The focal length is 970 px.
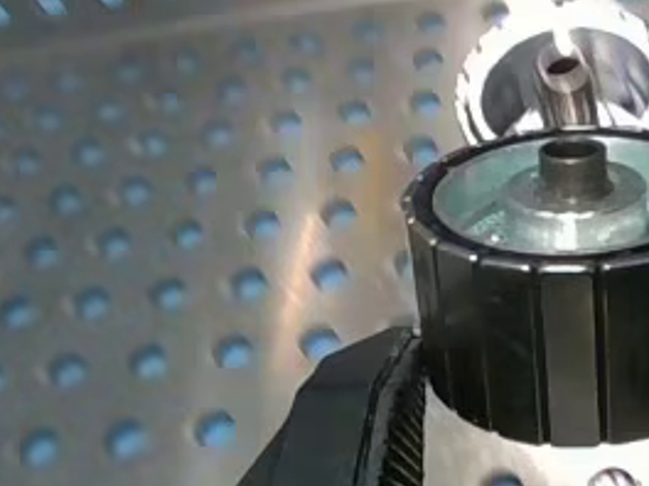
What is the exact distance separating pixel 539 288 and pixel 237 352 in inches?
3.98

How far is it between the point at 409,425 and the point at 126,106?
0.543ft

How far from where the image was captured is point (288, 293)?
0.189 meters

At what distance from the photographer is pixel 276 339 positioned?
0.598 feet

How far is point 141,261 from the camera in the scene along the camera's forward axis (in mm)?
206

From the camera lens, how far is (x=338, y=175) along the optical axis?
20.7 centimetres

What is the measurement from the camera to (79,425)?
182mm

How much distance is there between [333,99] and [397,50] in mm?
21

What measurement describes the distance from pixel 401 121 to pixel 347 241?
0.117 ft

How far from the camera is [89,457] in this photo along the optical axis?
6.97 inches

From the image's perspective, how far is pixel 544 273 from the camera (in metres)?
0.088

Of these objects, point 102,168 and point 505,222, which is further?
point 102,168

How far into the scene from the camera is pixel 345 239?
19.4 cm

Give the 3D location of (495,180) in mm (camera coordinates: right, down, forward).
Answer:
(20, -7, 110)

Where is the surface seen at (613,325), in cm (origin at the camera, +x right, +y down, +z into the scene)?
(2.7, 0.8, 8.9)

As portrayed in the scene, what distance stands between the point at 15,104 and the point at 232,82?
0.057 metres

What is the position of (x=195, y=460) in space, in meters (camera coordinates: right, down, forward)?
(-0.021, 0.037, 0.170)

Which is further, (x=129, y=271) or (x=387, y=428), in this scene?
(x=129, y=271)

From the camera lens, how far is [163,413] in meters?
0.179

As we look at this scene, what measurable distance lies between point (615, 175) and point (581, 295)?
0.021 meters
